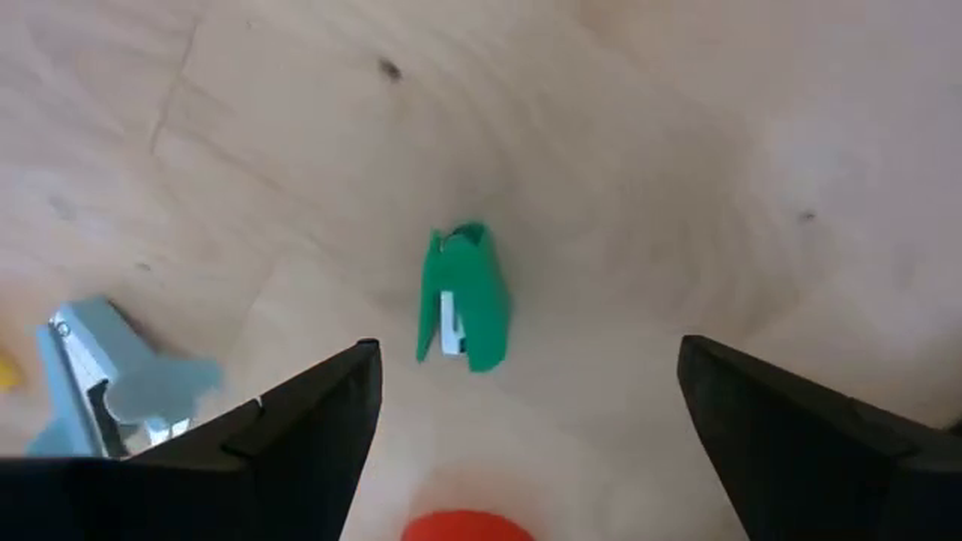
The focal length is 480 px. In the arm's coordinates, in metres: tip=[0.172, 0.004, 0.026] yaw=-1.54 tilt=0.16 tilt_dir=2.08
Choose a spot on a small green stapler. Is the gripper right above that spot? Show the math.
Small green stapler: pixel (460, 295)
Where the gripper would land: (535, 293)
Error right in the image ≈ -0.019 m
Error up in the image ≈ 0.005 m
Image right, in the arm's axes = (cos(yaw), sin(yaw)) = (cos(-1.54), sin(-1.54)) = (0.031, -1.000)
Image up, in the arm's axes = (-sin(yaw), cos(yaw)) = (1.000, 0.031)
Move = error right * image right + error up * image up = -0.019 * (0.031, -1.000) + 0.005 * (1.000, 0.031) = (0.004, 0.019) m
Goal = tip + move = (0.172, 0.004) + (0.004, 0.019) = (0.176, 0.023) m
Distance to move = sqrt(0.004^2 + 0.019^2) = 0.019 m
Lined up (within 0.02 m)? 0.019 < 0.02, so yes
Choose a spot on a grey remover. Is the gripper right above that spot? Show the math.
Grey remover: pixel (104, 368)
Where the gripper would land: (535, 293)
Error right in the image ≈ -0.130 m
Error up in the image ≈ -0.026 m
Image right, in the arm's axes = (cos(yaw), sin(yaw)) = (cos(-1.54), sin(-1.54)) = (0.031, -1.000)
Image up, in the arm's axes = (-sin(yaw), cos(yaw)) = (1.000, 0.031)
Move = error right * image right + error up * image up = -0.130 * (0.031, -1.000) + (-0.026) * (1.000, 0.031) = (-0.030, 0.129) m
Goal = tip + move = (0.172, 0.004) + (-0.030, 0.129) = (0.142, 0.133) m
Distance to move = sqrt((-0.030)^2 + 0.129^2) = 0.132 m
Lined up (within 0.02 m)? 0.132 >= 0.02, so no
